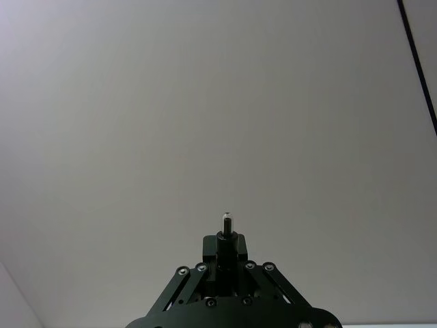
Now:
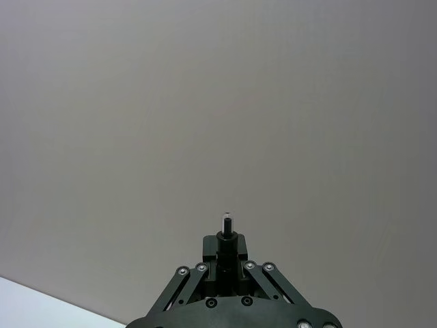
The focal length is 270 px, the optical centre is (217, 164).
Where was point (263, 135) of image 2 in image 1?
[229, 138]
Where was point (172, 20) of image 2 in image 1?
[126, 81]
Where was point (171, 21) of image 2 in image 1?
[126, 82]
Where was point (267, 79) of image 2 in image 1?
[212, 95]
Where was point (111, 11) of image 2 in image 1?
[80, 92]
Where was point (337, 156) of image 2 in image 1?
[289, 131]
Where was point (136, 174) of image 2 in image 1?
[151, 207]
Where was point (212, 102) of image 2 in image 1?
[181, 129]
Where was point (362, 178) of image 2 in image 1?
[315, 139]
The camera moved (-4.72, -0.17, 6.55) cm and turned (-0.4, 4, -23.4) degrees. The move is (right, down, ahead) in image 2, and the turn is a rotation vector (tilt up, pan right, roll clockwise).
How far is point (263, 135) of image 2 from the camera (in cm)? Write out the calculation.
Same point in image 1: (229, 138)
Lens distortion: small
Without the rotation = (229, 138) rotated by (0.4, -4, 23.4) degrees = (220, 139)
Disparity in x = 220 - 263 = -43 px
Pixels from centre = 220 - 217 = 3 px
Depth = (focal length · move right - pixels from centre · move ahead) / disparity = (270 · (-4.72) - 3 · 6.55) / (-43) = (-1274.4 - 19.65) / (-43) = -1294.05 / (-43) = 30.1 cm
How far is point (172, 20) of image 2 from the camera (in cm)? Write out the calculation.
Same point in image 1: (126, 81)
Lens distortion: small
Without the rotation = (126, 81) rotated by (0.4, -4, 23.4) degrees = (147, 43)
Disparity in x = 147 - 172 = -25 px
Pixels from centre = 147 - 217 = -70 px
Depth = (focal length · move right - pixels from centre · move ahead) / disparity = (270 · (-4.72) - (-70) · 6.55) / (-25) = (-1274.4 - (-458.5)) / (-25) = -815.9 / (-25) = 32.6 cm
